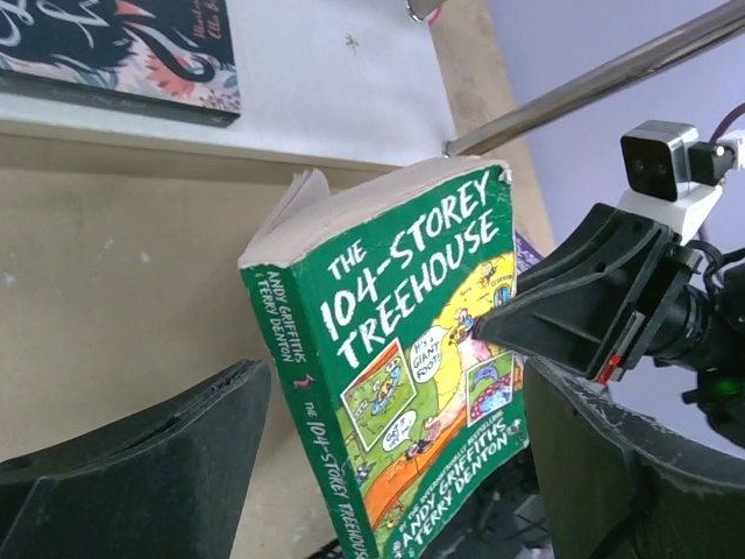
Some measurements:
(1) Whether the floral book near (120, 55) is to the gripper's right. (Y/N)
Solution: N
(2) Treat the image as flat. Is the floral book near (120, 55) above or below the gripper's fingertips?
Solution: above
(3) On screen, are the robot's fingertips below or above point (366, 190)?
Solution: below
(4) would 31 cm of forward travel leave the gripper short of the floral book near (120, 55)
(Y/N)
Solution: N
